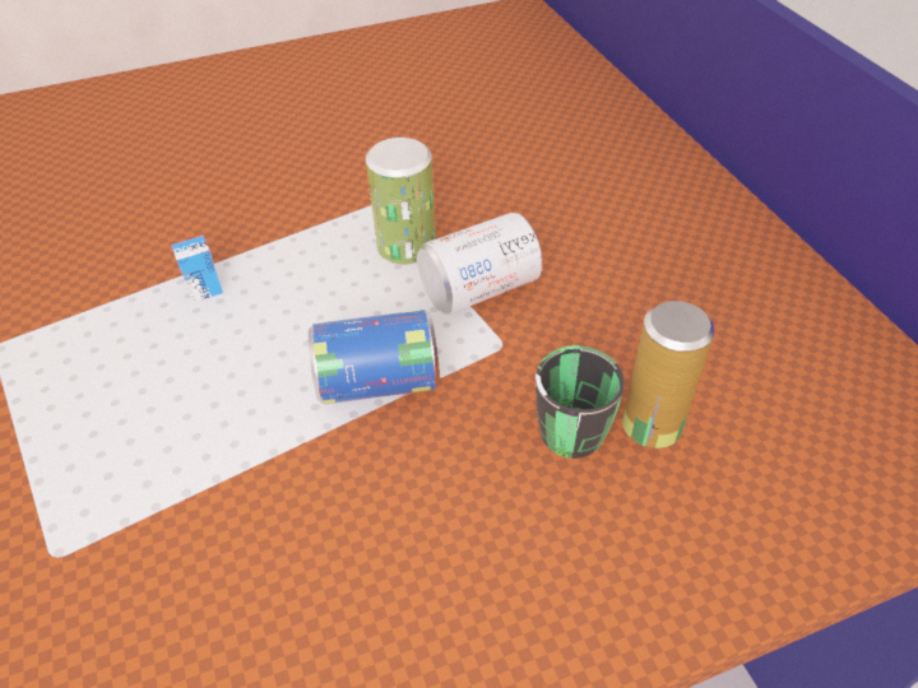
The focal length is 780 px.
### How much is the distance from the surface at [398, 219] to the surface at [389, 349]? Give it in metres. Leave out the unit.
0.182

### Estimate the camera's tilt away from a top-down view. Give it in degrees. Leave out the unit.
43

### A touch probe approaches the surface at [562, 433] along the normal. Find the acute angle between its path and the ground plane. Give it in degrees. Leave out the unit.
6

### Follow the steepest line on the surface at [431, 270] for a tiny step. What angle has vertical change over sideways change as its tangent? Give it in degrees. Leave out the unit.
89

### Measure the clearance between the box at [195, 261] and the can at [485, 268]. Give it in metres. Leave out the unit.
0.206

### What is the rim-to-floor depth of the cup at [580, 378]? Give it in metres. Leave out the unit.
0.071

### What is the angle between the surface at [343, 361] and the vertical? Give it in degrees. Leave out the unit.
47

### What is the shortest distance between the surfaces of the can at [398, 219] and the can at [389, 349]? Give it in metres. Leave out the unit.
0.121

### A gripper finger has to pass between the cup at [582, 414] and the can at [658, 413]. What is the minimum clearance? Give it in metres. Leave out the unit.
0.009

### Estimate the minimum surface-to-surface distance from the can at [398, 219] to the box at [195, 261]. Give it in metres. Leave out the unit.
0.169

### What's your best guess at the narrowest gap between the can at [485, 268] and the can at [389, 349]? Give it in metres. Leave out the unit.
0.034

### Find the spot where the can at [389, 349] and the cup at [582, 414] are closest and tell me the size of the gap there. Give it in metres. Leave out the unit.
0.087

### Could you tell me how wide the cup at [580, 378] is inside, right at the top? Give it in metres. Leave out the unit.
0.066

